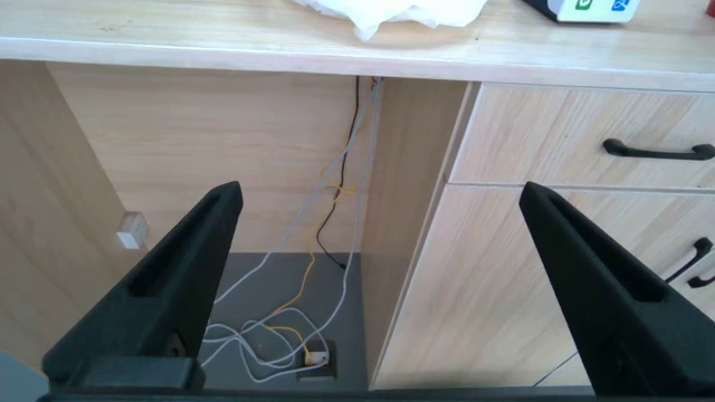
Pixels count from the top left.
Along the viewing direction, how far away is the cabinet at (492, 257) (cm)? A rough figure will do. around 55 cm
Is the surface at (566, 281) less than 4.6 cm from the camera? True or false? false
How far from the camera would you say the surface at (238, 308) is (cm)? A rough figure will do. around 116 cm
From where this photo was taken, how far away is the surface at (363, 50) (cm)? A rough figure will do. around 32 cm
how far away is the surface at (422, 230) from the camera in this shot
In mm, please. around 514 mm
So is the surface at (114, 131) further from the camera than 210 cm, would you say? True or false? false
